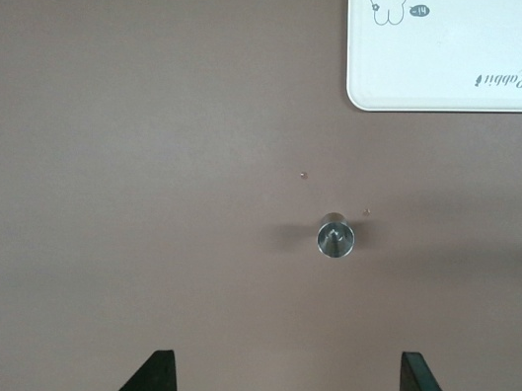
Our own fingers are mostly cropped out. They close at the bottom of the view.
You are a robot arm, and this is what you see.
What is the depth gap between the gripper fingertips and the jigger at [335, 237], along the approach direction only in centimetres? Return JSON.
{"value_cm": 34.1}
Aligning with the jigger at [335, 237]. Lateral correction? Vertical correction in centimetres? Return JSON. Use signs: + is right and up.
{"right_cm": 4.1, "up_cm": 2.3}
